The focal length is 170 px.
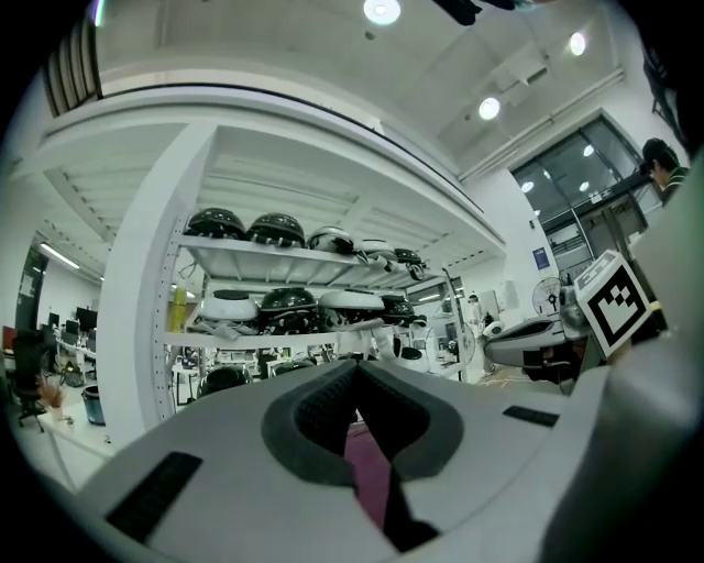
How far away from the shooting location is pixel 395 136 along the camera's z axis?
2669 mm

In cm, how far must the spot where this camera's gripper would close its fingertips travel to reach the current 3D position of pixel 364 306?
72.1

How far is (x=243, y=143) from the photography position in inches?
31.44

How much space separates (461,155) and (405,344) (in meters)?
5.751

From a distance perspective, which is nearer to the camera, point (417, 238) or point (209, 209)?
point (209, 209)

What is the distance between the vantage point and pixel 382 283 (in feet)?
5.286

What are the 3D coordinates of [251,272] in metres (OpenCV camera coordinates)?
(-0.685, -0.041, 1.004)

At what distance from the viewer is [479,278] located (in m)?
3.682

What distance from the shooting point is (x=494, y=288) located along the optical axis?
3.305 m

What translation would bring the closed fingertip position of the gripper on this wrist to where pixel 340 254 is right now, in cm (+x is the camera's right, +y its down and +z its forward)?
(-8.6, -18.5, 80.1)

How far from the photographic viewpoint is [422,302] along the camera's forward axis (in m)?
5.481

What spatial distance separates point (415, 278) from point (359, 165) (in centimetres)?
95.8

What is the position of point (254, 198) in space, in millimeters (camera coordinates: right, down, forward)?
(-1117, -895, 1599)

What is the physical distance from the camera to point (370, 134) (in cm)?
119.7

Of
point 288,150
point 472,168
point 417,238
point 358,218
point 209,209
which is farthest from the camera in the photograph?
point 472,168

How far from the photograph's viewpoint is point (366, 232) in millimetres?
2544

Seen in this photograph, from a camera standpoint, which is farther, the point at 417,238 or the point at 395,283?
the point at 417,238

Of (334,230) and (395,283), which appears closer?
(334,230)

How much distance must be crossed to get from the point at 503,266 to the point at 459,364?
3.458 m

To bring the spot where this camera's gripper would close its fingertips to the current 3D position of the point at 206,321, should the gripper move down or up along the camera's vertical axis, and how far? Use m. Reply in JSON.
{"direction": "down", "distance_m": 0.121}

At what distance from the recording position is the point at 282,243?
72.6cm

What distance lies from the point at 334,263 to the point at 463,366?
139.0 cm

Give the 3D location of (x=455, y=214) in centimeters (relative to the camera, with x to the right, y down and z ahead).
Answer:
(126.1, -79.1, 181.9)

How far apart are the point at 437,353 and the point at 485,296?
217.2cm

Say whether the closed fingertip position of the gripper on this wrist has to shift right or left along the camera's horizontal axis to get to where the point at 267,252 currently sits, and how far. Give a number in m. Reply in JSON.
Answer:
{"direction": "left", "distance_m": 0.408}

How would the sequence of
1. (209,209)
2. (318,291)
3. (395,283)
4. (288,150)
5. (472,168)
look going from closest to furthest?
(209,209)
(288,150)
(318,291)
(395,283)
(472,168)

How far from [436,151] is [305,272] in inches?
170.25
